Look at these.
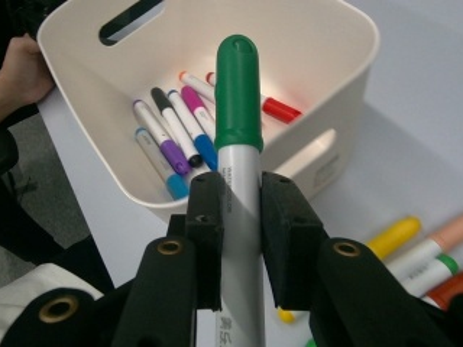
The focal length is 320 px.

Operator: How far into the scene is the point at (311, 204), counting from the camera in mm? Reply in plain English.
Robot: The distance from the camera to the point at (311, 204) is 300 millimetres.
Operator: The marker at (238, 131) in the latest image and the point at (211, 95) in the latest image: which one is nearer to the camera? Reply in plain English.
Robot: Of the point at (211, 95) in the latest image and the marker at (238, 131) in the latest image, the one nearer the lens is the marker at (238, 131) in the latest image.
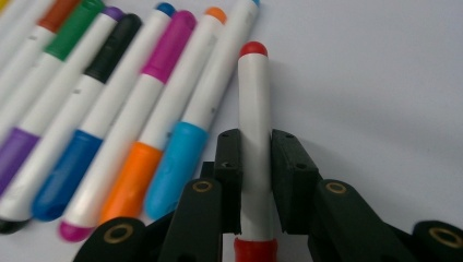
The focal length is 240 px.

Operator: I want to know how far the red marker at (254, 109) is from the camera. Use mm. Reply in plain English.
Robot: The depth of the red marker at (254, 109) is 99 millimetres.
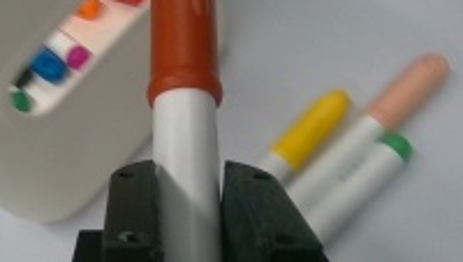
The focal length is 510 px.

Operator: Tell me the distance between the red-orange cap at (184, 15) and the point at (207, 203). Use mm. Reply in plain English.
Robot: The point at (207, 203) lies at a distance from the red-orange cap at (184, 15) of about 45 millimetres.
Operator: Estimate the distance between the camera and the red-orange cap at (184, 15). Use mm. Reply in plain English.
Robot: The distance from the camera to the red-orange cap at (184, 15) comes out to 115 millimetres.
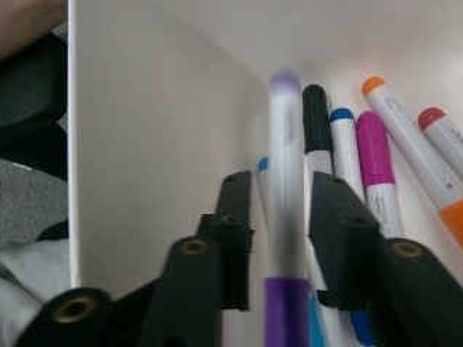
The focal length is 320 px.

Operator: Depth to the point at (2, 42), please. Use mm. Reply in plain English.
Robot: Along the camera's viewing axis, the point at (2, 42) is 257 millimetres out.
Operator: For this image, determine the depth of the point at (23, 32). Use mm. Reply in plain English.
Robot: In this image, the depth of the point at (23, 32) is roughly 259 millimetres.
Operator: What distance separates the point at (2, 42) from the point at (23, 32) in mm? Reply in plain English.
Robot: In the real scene, the point at (2, 42) and the point at (23, 32) are separated by 18 millimetres, point to point.
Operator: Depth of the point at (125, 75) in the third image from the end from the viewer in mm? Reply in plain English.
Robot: From the lens, the point at (125, 75) in the third image from the end is about 134 millimetres away.
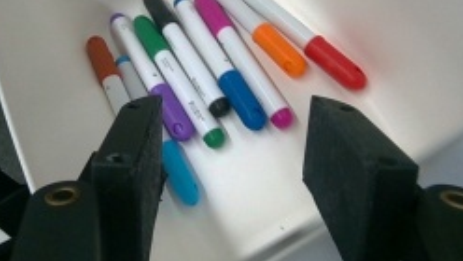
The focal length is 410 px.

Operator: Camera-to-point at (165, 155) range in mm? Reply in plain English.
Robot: The point at (165, 155) is at a depth of 276 millimetres.
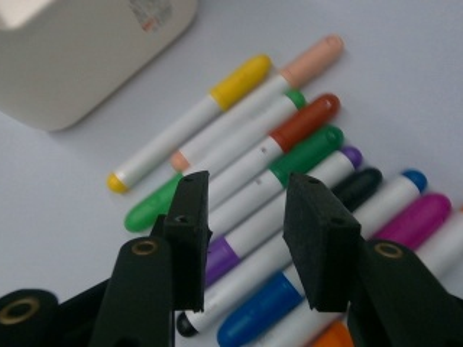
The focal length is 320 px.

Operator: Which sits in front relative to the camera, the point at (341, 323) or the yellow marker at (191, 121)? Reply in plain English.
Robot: Of the two, the point at (341, 323) and the yellow marker at (191, 121), the one nearest the camera is the point at (341, 323).
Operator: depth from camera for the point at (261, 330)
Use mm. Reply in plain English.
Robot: In this image, the depth of the point at (261, 330) is roughly 159 millimetres.
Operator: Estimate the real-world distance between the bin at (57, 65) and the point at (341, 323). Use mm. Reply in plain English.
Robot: The distance from the bin at (57, 65) to the point at (341, 323) is 214 millimetres.
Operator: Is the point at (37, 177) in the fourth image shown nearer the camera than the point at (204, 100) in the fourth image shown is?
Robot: No
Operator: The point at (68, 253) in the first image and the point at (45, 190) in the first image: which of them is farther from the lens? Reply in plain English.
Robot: Out of the point at (68, 253) in the first image and the point at (45, 190) in the first image, the one further from the camera is the point at (45, 190) in the first image.
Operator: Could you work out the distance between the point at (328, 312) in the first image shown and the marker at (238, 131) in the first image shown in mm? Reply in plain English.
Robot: distance from the point at (328, 312) in the first image shown to the marker at (238, 131) in the first image shown is roughly 60 millimetres
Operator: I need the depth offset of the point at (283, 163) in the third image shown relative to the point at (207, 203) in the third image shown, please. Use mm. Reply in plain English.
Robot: Seen from the camera, the point at (283, 163) in the third image shown lies further off than the point at (207, 203) in the third image shown by about 159 millimetres.
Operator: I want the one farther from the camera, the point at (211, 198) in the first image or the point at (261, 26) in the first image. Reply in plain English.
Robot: In terms of distance to the camera, between the point at (211, 198) in the first image and the point at (261, 26) in the first image the larger belongs to the point at (261, 26) in the first image.
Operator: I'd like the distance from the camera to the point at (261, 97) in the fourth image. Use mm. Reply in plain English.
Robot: The point at (261, 97) in the fourth image is at a depth of 201 millimetres.
